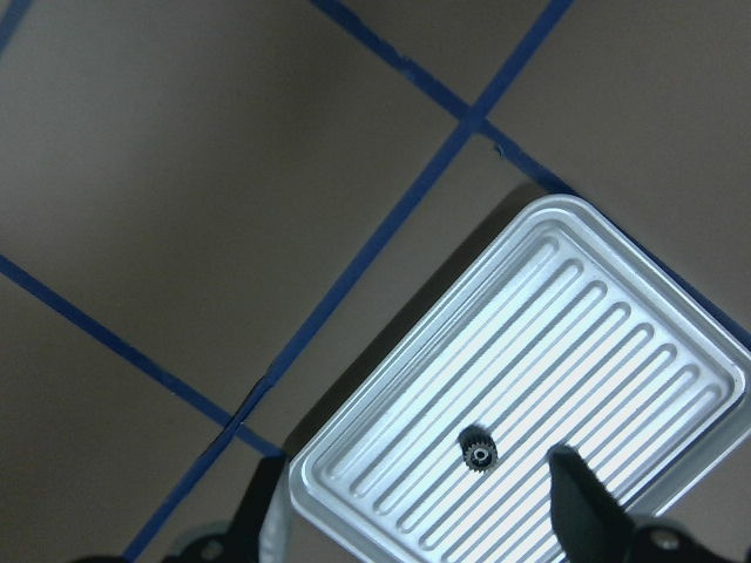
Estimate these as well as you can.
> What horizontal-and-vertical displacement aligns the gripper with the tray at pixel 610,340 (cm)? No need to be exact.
Jog 13cm right and 1cm up.
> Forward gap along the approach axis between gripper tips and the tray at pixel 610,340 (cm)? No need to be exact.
17cm ahead.
